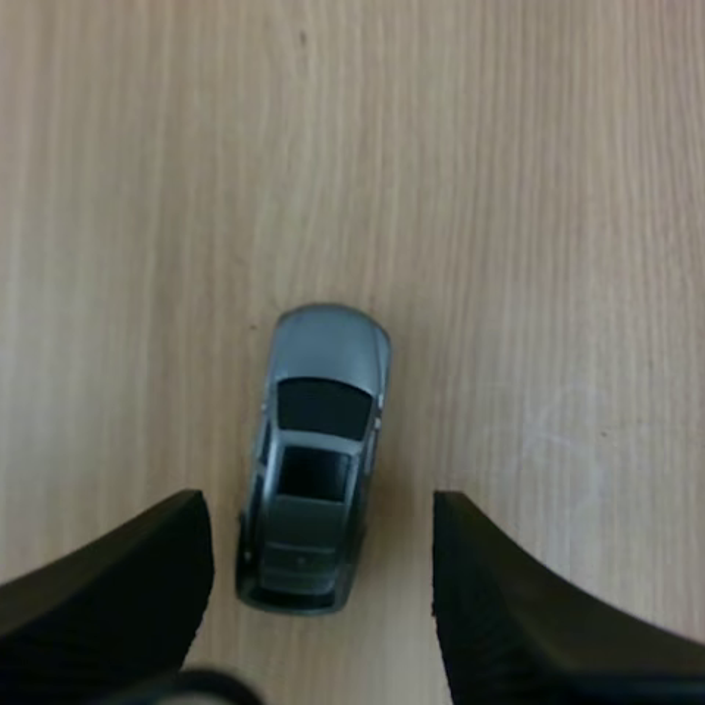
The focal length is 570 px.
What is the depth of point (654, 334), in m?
0.146
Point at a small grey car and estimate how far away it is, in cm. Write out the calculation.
Location: (315, 454)
Edge pixels: (288, 611), (337, 304)
Apparent size = √((337 − 288)² + (611 − 304)²) = 311 px
Physical size ≈ 6.7 cm
Distance = focal length × physical size / apparent size = 570 × 6.7 / 311 = 12.3 cm
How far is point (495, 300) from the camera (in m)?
0.142
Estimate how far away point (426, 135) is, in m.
0.142
